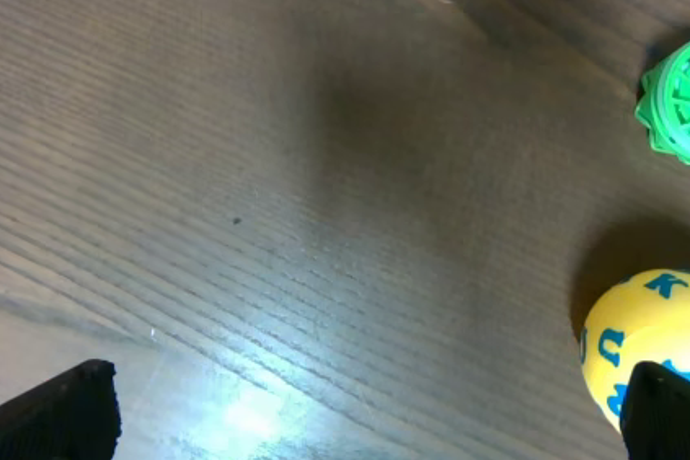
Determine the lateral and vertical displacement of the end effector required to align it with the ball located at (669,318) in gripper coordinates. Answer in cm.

10 to the right, 4 down

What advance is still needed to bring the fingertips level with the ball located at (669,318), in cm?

7

